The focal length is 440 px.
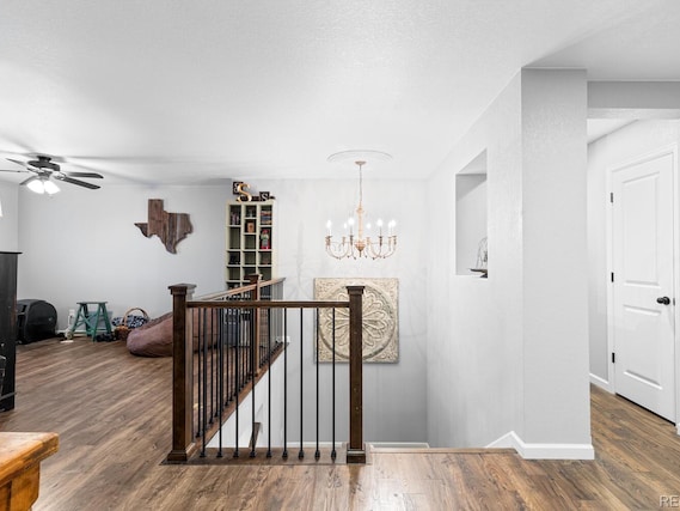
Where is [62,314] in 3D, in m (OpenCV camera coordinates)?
(-4.34, 0.92, 6.98)

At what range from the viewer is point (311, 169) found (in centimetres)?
551

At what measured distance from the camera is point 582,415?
259cm

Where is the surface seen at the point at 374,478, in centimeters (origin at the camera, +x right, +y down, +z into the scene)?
(20, 125, 244)

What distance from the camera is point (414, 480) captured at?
2404 mm

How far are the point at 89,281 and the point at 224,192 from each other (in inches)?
100.0

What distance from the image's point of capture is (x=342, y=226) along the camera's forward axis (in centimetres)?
617

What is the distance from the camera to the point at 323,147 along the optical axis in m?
4.47

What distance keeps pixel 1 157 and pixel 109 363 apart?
103 inches

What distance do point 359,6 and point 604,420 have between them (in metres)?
3.47

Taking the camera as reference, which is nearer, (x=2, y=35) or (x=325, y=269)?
(x=2, y=35)

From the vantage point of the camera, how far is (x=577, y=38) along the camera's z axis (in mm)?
2288

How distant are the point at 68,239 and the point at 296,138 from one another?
485cm

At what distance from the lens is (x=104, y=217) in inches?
273

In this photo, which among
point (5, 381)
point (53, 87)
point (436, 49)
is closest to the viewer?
point (436, 49)

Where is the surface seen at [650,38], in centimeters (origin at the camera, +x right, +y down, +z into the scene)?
(167, -116, 229)

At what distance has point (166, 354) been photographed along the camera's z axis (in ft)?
18.2

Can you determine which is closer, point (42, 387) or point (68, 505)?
point (68, 505)

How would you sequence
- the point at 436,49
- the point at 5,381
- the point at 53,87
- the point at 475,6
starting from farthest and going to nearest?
the point at 5,381 → the point at 53,87 → the point at 436,49 → the point at 475,6

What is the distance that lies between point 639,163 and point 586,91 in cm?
154

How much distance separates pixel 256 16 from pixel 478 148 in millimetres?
2106

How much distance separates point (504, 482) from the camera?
234cm
